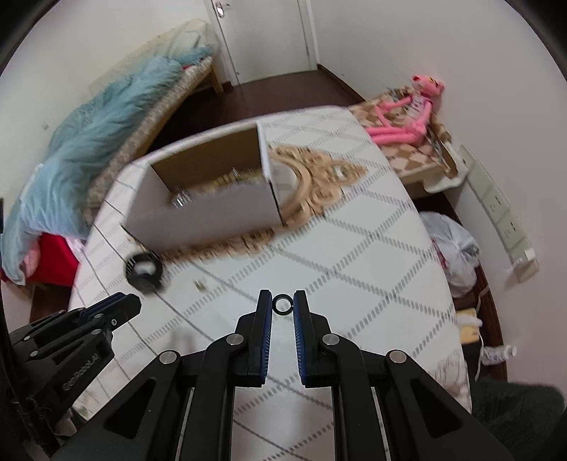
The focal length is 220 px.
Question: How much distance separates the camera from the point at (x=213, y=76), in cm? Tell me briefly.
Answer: The camera is separated from the point at (x=213, y=76) by 165.4 centimetres.

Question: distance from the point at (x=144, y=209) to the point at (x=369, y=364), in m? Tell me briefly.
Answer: Taking depth into account, the point at (x=144, y=209) and the point at (x=369, y=364) are 0.297 metres apart.

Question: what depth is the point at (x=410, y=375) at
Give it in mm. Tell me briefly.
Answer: The depth of the point at (x=410, y=375) is 49 millimetres.

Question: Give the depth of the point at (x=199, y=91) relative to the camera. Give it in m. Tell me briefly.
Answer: The depth of the point at (x=199, y=91) is 1.872 metres.

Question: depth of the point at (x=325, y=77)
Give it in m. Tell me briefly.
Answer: In camera coordinates, the point at (x=325, y=77) has a depth of 1.672 metres.

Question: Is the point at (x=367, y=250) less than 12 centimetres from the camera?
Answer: no

